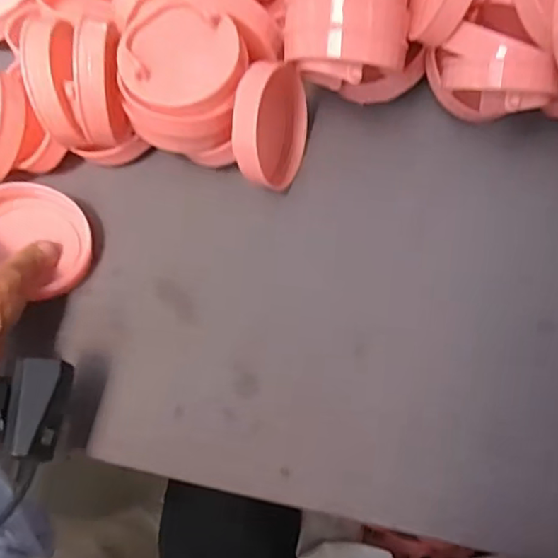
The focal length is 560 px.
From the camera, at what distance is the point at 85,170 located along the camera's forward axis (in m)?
0.570

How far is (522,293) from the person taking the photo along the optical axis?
446mm

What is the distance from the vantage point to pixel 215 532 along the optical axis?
54.8 centimetres

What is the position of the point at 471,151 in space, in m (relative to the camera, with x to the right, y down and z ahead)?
(0.177, -0.114, 0.509)

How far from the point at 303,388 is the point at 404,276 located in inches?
5.08

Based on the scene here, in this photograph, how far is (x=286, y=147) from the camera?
20.64 inches

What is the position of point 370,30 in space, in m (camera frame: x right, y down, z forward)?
(0.073, -0.183, 0.443)

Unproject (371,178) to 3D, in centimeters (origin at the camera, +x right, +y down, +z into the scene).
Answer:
(8.6, -8.7, 51.2)

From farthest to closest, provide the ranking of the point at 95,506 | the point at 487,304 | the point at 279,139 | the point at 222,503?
the point at 95,506 → the point at 222,503 → the point at 279,139 → the point at 487,304

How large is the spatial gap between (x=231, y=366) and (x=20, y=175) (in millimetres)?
268

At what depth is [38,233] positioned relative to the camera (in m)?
0.527

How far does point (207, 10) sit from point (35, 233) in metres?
0.231

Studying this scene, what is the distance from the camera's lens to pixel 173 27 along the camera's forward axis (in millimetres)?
477

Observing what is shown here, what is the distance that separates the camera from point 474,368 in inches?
16.84

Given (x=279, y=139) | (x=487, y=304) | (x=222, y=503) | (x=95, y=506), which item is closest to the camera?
(x=487, y=304)

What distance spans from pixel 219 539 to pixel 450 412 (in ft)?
0.921

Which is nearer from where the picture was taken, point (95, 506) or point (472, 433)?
point (472, 433)

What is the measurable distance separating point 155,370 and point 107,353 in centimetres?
4.9

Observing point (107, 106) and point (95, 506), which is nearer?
point (107, 106)

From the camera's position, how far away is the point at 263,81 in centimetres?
45.1

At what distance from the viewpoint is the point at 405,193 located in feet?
1.645

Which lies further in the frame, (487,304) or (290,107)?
(290,107)

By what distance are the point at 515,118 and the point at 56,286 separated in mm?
427
